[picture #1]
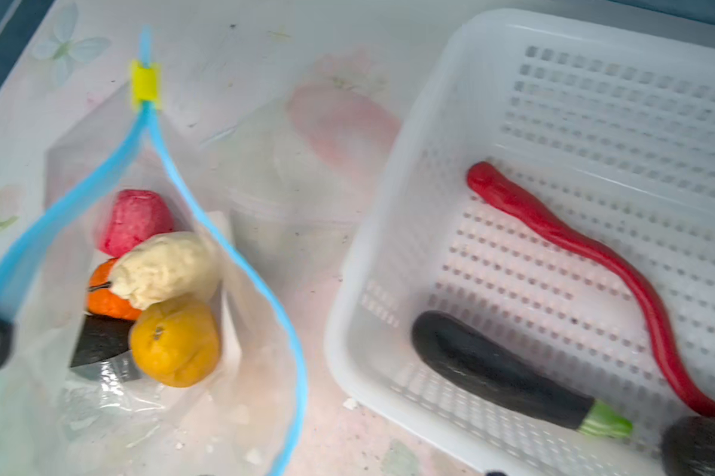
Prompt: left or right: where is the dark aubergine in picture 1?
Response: Right

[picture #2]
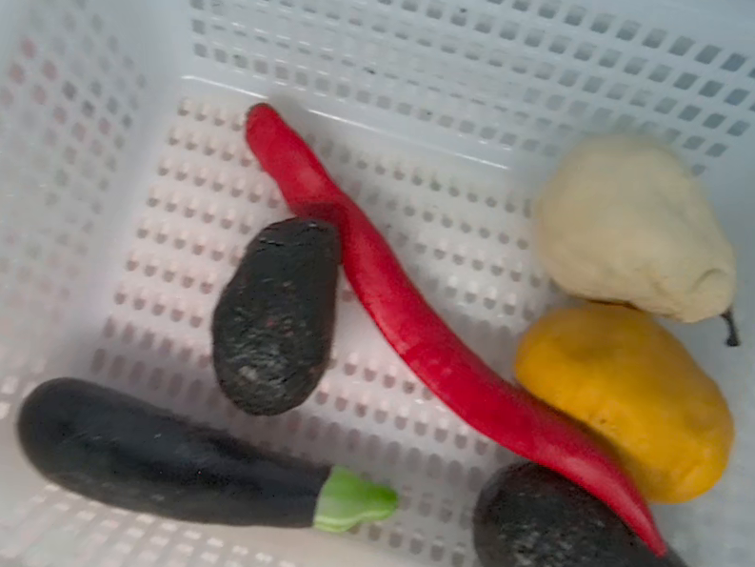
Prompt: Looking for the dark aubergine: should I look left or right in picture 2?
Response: Left

